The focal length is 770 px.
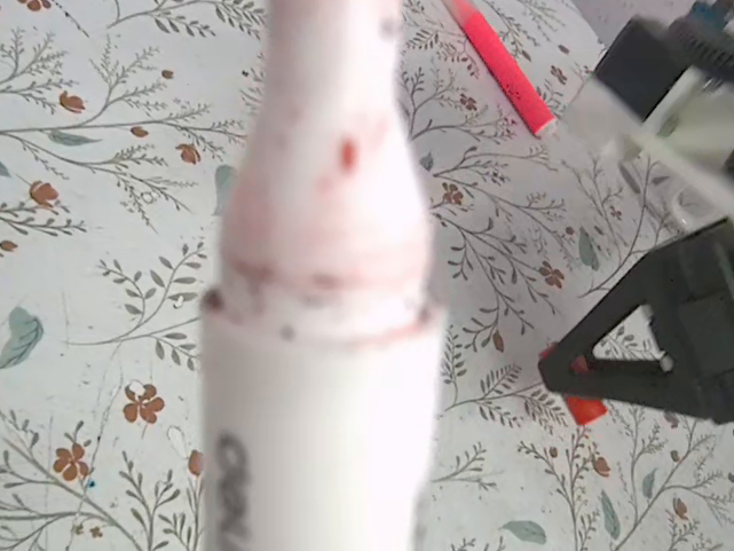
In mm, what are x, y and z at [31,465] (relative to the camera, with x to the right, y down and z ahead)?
(-115, 61, 249)

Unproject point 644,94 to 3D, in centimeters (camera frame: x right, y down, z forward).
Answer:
(10.6, -6.4, 32.1)

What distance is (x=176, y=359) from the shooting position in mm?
303

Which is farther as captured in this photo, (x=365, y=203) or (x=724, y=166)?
(x=724, y=166)

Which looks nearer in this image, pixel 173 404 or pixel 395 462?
pixel 395 462

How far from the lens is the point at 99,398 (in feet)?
0.903

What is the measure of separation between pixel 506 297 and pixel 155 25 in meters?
0.231

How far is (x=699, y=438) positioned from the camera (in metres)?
0.470

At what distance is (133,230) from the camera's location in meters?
0.326

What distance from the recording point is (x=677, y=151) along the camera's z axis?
325mm

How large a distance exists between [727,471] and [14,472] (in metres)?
0.402

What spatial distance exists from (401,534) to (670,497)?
16.61 inches

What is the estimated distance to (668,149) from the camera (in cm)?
32.4

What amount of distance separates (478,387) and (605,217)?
0.212 metres

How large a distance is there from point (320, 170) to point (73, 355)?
26.1 centimetres

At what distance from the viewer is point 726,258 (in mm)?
289

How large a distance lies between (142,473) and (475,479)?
15.9cm

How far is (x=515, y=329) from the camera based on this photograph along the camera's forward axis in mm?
430

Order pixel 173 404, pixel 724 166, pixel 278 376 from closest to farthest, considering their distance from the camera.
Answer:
pixel 278 376 < pixel 173 404 < pixel 724 166

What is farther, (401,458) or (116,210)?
(116,210)

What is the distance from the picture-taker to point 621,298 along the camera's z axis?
0.328m

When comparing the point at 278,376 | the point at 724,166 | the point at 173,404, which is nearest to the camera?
the point at 278,376

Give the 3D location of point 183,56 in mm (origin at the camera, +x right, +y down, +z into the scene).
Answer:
(-96, -102, 403)
